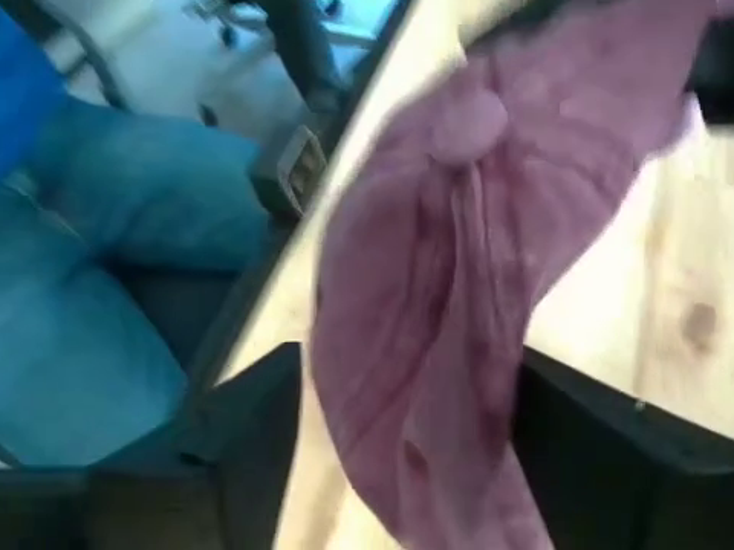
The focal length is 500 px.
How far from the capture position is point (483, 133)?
0.316 ft

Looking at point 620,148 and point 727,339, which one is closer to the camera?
point 620,148

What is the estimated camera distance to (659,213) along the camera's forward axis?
0.32 m

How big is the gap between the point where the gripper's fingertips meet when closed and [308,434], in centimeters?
18.6

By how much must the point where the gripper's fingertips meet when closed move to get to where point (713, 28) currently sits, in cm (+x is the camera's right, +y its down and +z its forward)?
(7.1, -7.5, 0.4)

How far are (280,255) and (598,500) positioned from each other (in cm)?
28.2

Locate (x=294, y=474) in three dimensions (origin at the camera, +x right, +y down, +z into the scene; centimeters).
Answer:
(-3.9, 10.8, 26.7)

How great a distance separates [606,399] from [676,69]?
0.08 meters

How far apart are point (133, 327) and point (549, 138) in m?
0.59

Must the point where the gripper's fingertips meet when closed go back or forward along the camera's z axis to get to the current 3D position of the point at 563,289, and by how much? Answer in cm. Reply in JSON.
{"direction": "forward", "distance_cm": 19.2}

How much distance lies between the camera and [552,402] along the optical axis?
8.2 cm

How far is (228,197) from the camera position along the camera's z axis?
62.4cm

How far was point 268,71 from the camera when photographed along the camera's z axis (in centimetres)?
161.6

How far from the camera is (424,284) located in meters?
0.10

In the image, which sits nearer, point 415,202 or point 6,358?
point 415,202

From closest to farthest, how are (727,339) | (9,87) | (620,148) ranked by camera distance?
1. (620,148)
2. (727,339)
3. (9,87)

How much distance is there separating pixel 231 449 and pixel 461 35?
432 mm

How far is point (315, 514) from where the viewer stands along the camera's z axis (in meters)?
0.26

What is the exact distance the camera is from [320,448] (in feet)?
0.89

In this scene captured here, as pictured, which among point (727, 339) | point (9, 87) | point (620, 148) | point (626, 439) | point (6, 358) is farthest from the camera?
point (9, 87)

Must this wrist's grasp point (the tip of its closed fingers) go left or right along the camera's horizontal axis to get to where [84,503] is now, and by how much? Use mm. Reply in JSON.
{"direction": "left", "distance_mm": 28}

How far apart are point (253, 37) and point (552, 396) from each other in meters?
1.87

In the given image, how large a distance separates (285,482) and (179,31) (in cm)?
203.5

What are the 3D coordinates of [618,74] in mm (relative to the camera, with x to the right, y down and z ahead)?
(54, -43, 106)

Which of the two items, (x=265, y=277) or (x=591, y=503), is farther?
(x=265, y=277)

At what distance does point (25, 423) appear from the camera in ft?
1.70

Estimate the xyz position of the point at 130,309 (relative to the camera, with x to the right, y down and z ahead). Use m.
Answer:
(-0.294, 0.043, 0.609)
